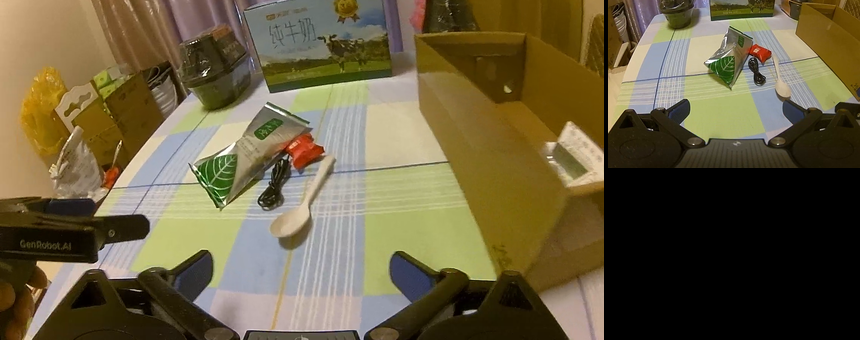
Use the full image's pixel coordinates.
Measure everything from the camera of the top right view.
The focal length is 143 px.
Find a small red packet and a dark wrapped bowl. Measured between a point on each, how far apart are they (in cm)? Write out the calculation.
Small red packet: at (760, 54), depth ~ 37.6 cm
Dark wrapped bowl: at (677, 4), depth ~ 42.5 cm
Difference in the image plane ~ 31.8 cm
Depth difference = 42.5 - 37.6 = 4.9 cm
Straight-line distance = sqrt(difference in the image plane**2 + depth difference**2) = sqrt(31.8**2 + 4.9**2) = 32.2 cm
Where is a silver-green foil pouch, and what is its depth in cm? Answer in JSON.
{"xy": [729, 61], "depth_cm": 32.5}
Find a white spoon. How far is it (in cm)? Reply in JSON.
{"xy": [780, 81], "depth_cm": 32.4}
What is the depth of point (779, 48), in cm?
43.1
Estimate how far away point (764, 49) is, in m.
0.39
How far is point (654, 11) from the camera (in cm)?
125.8
